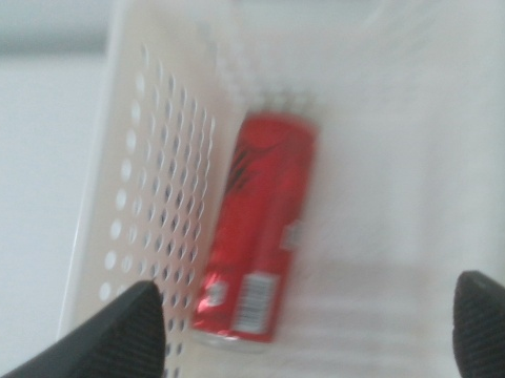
To line up with the dustbin at pixel <152, 189>, the gripper must shift left.
The axial distance from the jaws to the dustbin at pixel <152, 189> is 5.5 inches.
